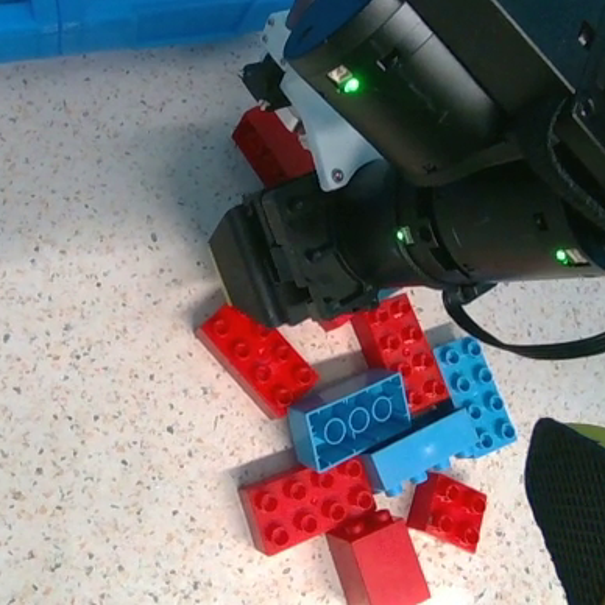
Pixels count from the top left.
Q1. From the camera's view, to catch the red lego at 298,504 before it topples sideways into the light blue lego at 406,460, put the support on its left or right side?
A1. right

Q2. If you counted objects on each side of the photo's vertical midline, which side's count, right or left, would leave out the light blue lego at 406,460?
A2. left

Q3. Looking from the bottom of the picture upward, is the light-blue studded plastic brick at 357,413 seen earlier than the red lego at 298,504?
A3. no

